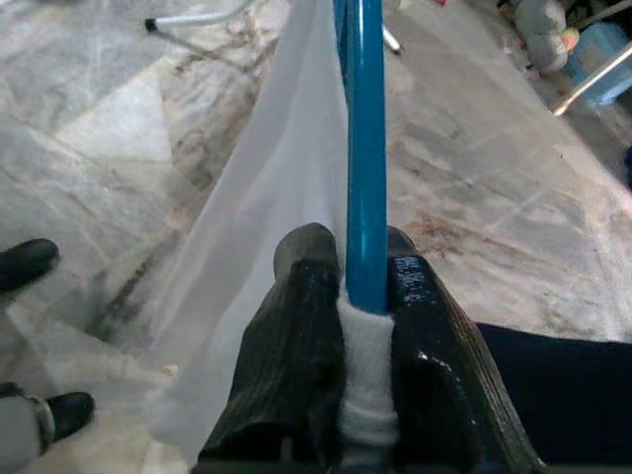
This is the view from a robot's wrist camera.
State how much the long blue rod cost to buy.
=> I can't tell from the photo what the blue rod cost.
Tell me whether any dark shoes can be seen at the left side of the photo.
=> Yes, dark shoes are visible at the left side.
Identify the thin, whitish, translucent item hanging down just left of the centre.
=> It looks like a white plastic bag.
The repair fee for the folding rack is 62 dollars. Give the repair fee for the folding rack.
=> 62 dollars
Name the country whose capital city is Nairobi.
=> Kenya
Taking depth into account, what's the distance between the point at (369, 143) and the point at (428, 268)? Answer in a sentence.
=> It comes to 2.4 cm.
